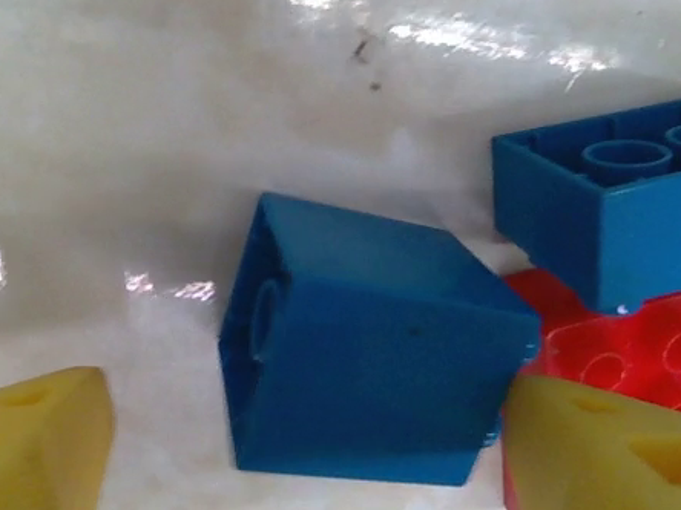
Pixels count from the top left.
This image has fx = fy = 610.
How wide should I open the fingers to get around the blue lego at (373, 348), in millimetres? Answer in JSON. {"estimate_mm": 47}
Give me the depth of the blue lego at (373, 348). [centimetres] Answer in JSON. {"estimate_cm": 8.4}
